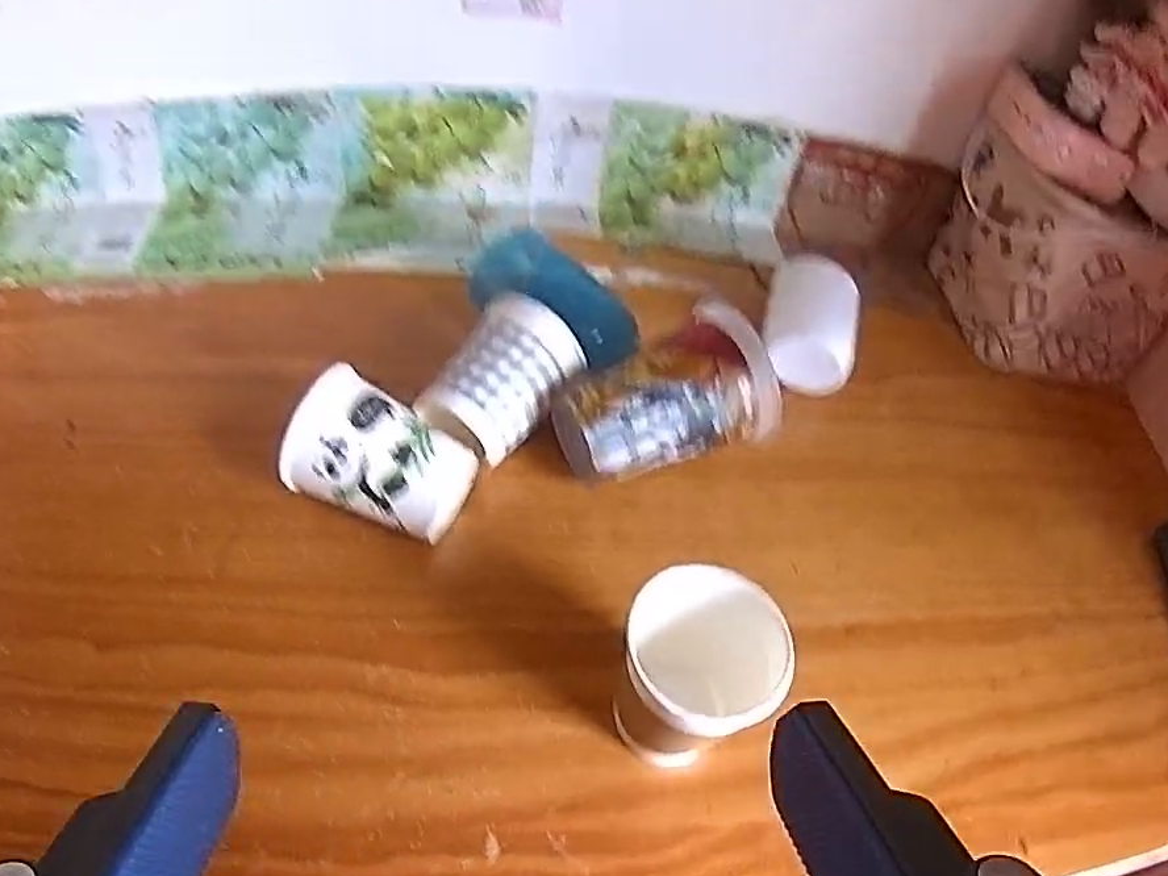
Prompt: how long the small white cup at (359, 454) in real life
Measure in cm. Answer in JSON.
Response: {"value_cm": 10}

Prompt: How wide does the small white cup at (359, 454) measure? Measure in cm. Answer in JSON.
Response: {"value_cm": 6}

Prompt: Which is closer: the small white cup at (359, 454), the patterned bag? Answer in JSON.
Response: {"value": "small white cup"}

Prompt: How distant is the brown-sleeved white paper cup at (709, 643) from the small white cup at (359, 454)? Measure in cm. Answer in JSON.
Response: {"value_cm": 19}

